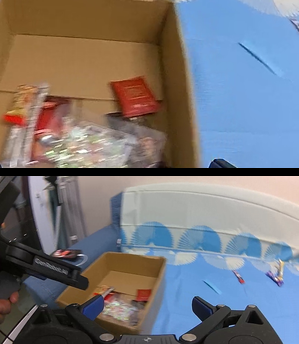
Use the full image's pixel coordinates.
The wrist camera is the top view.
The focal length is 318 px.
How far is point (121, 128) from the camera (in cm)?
42.5
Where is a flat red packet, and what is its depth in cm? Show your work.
Position in the image: (135, 96)
Endpoints: (116, 101), (152, 93)
Size in pixels = sqrt((152 - 116)**2 + (101 - 93)**2) = 37 px
True size ~ 5.6 cm
Distance = focal length * true size / size in pixels = 318 * 5.6 / 37 = 48.1 cm
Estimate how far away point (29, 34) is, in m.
0.560
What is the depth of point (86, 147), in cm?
41.0
